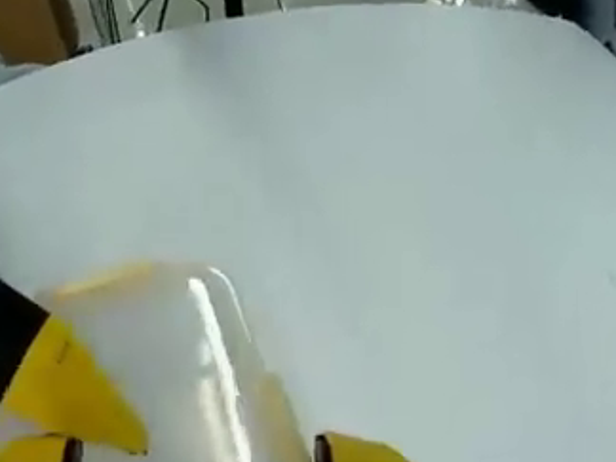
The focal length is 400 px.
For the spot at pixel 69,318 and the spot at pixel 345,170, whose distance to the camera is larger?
The spot at pixel 345,170

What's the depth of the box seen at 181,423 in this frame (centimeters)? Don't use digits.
Eighteen centimetres

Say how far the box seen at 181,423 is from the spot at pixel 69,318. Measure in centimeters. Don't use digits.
Nine centimetres

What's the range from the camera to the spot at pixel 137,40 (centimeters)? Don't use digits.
Forty-one centimetres

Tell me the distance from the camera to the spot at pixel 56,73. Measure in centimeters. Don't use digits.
Thirty-six centimetres

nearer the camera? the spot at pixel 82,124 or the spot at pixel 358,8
The spot at pixel 82,124

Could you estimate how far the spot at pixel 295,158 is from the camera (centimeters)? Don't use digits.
Thirty centimetres

